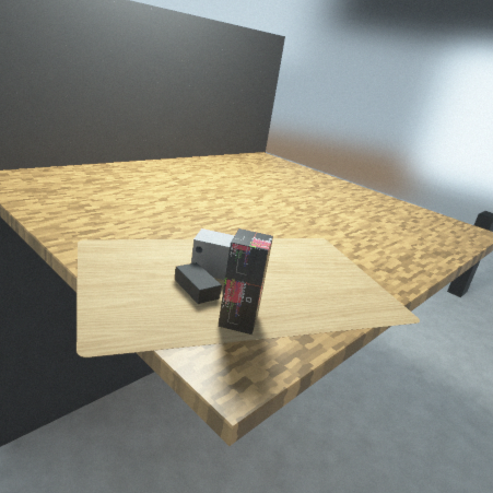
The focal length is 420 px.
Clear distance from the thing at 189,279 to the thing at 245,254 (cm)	2
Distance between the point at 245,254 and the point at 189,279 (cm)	15
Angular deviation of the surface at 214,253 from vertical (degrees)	0
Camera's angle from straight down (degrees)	66
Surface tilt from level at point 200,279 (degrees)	0
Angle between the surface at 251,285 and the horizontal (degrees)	90
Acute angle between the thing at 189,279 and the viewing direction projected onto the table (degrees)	40
